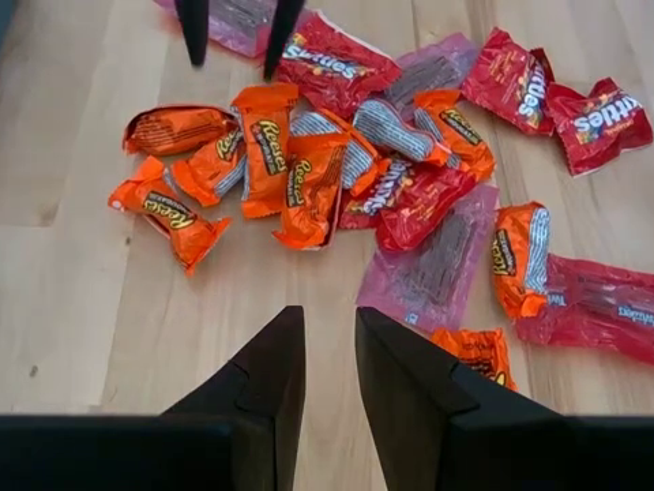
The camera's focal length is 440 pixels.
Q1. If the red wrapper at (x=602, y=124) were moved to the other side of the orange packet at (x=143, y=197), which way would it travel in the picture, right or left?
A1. Left.

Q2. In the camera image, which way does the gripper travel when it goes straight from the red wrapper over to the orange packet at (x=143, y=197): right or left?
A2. Left.

